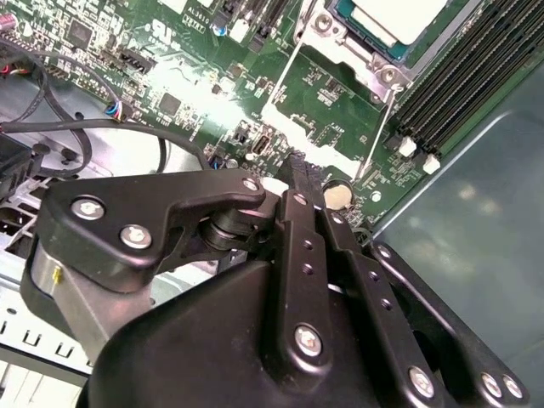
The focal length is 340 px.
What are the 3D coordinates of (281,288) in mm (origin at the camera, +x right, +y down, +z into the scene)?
(2, 19, 73)

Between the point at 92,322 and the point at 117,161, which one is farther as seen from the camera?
the point at 117,161

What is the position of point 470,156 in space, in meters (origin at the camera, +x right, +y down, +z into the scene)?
(0.120, -0.027, 0.201)

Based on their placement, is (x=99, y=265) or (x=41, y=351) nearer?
(x=99, y=265)

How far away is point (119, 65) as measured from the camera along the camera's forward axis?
192 mm

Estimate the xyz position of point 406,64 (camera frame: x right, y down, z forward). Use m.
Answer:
(0.076, -0.077, 0.187)

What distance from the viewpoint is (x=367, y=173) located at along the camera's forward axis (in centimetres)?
22.6

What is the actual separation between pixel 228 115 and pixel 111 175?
0.355 ft

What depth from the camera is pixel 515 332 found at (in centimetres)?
28.4

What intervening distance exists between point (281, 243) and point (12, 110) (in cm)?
22.0

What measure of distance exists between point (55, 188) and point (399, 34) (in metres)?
0.173

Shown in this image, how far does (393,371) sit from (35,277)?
0.258 ft

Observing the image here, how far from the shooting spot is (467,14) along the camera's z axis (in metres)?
0.174

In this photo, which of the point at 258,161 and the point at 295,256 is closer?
the point at 295,256

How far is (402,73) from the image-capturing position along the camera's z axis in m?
0.188

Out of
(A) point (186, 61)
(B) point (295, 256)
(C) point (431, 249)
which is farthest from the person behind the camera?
(C) point (431, 249)

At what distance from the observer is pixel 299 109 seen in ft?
0.667

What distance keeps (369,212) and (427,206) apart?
0.041 meters

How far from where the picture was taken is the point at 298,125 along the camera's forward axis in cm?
20.9

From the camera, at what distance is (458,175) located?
20.3 cm

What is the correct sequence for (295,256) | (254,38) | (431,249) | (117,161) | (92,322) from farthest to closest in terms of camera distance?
(117,161) > (431,249) > (254,38) > (295,256) > (92,322)

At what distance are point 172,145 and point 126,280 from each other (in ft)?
0.578

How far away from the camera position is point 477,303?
265 millimetres
